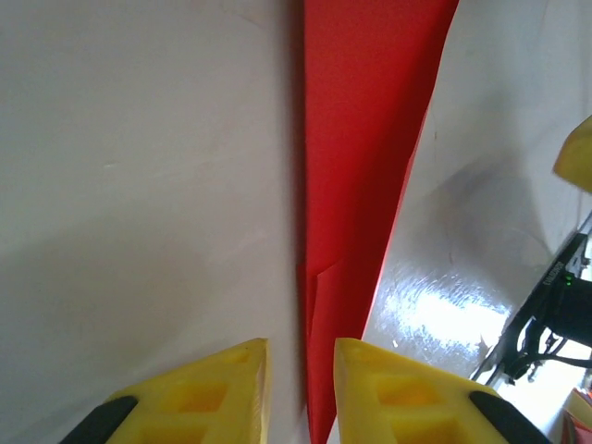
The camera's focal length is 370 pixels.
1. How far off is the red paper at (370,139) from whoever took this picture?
approximately 13.5 cm
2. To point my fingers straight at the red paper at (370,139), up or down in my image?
up
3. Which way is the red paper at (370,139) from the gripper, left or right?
right
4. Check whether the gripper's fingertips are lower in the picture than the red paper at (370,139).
yes
